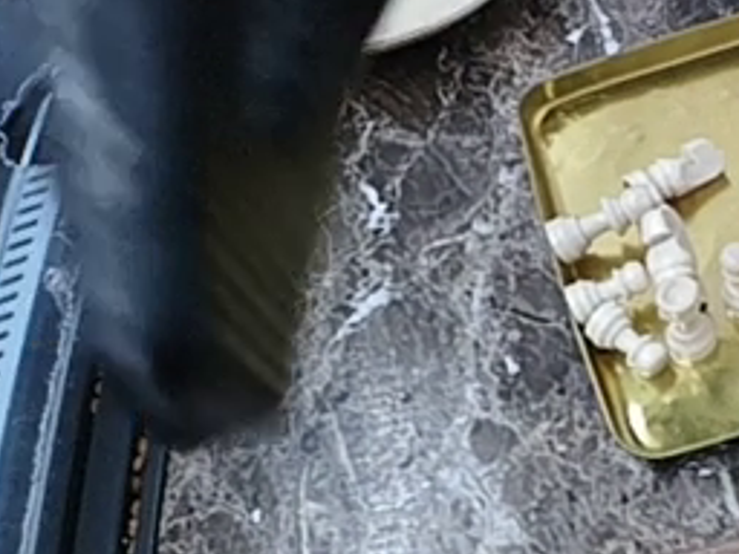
Point (726, 344) is at a depth of 31.1 centimeters.
The depth gap between point (723, 445) and the farther point (480, 139) is 11.9 centimeters.
Depth comparison of point (180, 73) and point (67, 543): the farther is point (67, 543).
